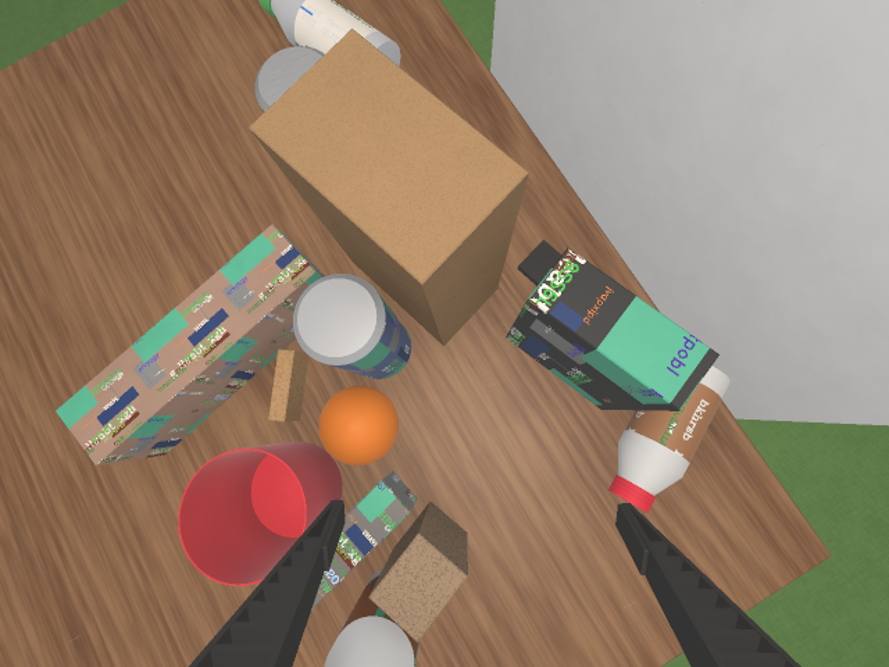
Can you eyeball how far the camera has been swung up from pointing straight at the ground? ~10 deg
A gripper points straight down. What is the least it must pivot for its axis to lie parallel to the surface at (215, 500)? ~2 deg
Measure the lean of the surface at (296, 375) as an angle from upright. ~2 deg
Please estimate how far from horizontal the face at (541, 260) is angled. ~0 deg
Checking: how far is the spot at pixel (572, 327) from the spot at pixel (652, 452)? ~13.8 centimeters
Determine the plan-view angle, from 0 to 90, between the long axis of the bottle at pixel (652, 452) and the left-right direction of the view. ~59 deg
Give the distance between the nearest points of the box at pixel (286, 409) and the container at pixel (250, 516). ~1.6 centimeters
